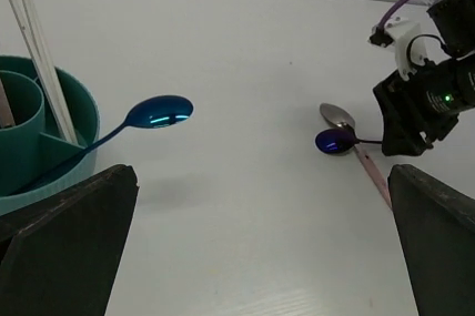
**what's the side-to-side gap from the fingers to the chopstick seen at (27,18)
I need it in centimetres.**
21.3 left

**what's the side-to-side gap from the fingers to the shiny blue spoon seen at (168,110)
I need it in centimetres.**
8.7 left

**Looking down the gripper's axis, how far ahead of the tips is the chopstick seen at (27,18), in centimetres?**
22.9

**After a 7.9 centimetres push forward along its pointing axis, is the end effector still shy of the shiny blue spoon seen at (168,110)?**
Yes.

